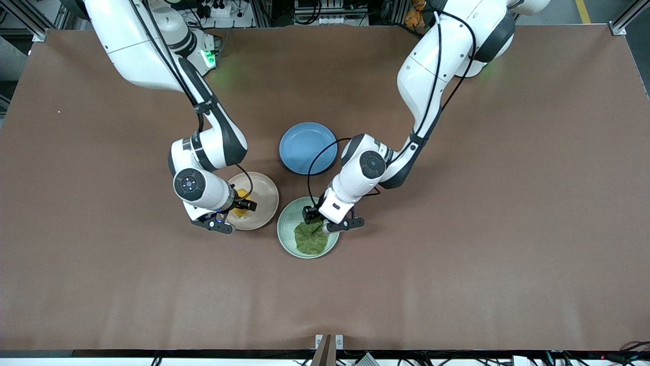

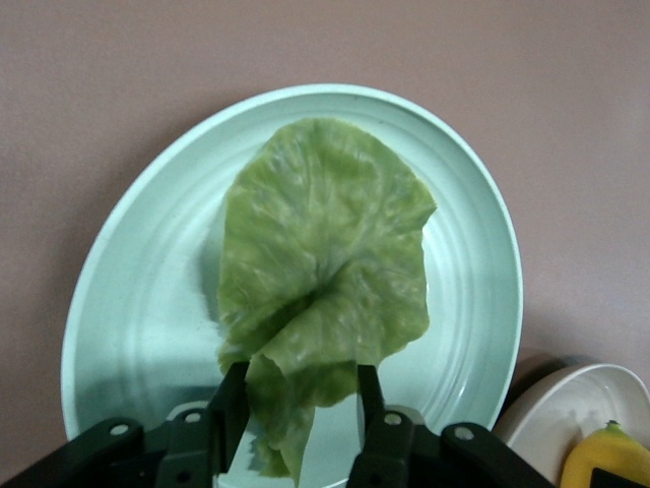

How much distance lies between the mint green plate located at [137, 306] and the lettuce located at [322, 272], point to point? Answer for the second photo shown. 0.07 m
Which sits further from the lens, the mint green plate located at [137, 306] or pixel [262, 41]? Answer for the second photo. pixel [262, 41]
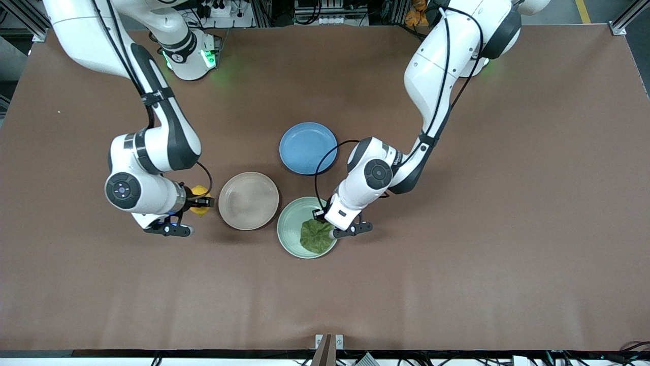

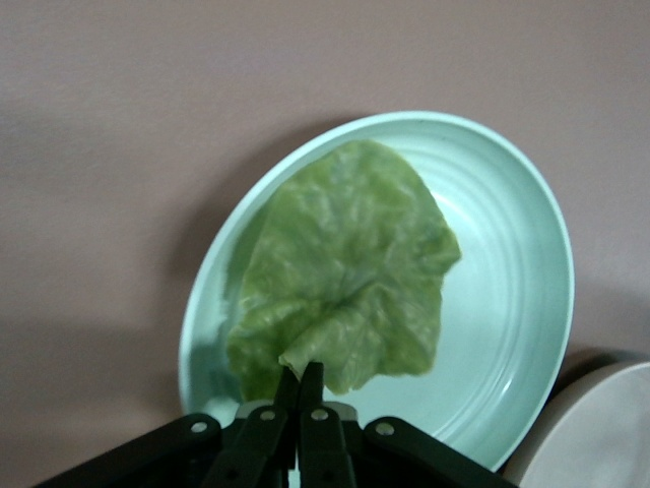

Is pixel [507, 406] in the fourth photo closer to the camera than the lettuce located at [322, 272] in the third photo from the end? no
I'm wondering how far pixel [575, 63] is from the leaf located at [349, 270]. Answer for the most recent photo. 0.18 m
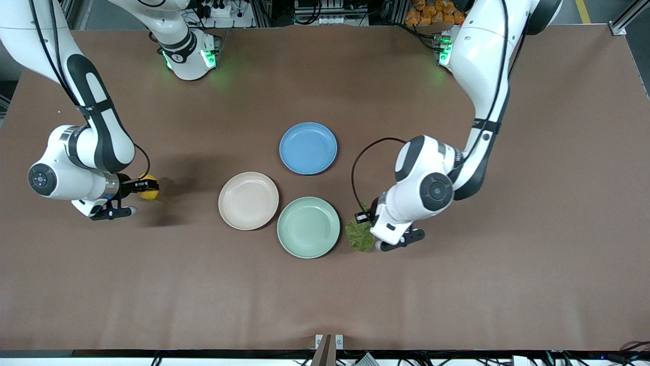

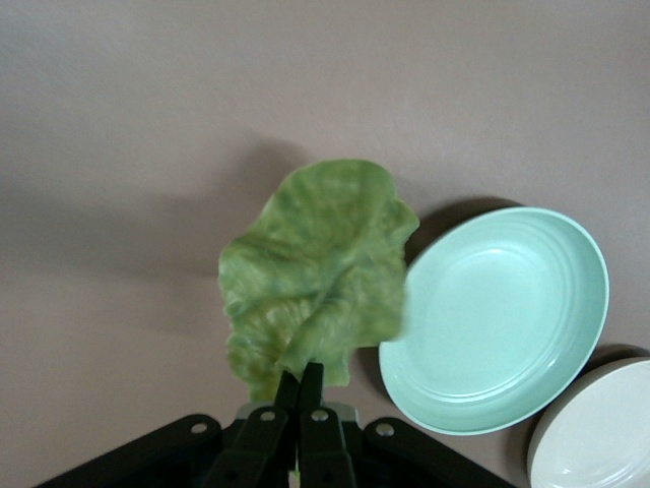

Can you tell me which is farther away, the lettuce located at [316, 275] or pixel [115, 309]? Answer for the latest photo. pixel [115, 309]
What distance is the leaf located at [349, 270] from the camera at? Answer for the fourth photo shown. 0.16 m
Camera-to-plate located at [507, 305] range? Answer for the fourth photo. 0.22 m
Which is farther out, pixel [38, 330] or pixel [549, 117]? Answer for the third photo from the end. pixel [549, 117]
